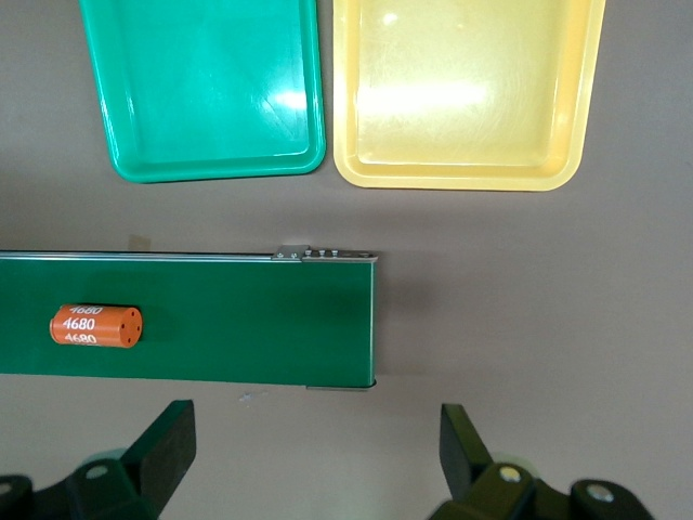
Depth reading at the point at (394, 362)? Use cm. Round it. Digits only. 55
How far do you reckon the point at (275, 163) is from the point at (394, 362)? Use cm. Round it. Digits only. 29
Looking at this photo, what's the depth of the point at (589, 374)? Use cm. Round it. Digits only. 53
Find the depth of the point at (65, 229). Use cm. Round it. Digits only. 54
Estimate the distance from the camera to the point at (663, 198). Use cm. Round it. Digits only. 47
